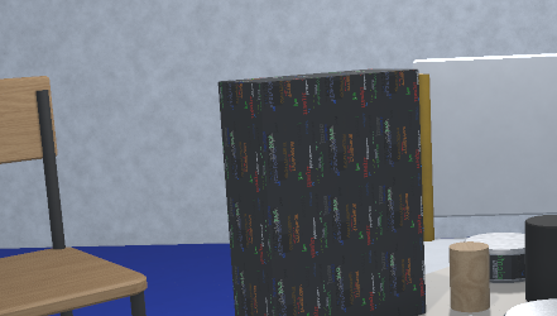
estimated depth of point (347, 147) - 0.757 meters
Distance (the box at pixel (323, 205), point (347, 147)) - 0.053 meters
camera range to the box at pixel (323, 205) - 0.748 meters
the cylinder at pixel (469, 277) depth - 0.812 meters
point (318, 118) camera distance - 0.738 meters
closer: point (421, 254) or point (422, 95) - point (421, 254)
